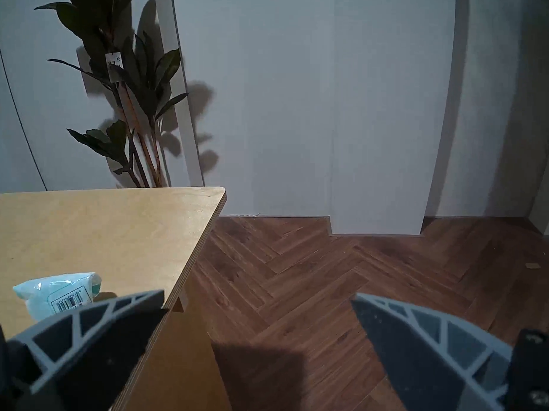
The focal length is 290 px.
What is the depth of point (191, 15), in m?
1.34
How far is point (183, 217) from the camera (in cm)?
44.2
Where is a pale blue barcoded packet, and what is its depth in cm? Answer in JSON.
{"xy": [59, 292], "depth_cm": 25.9}
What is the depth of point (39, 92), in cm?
164.3
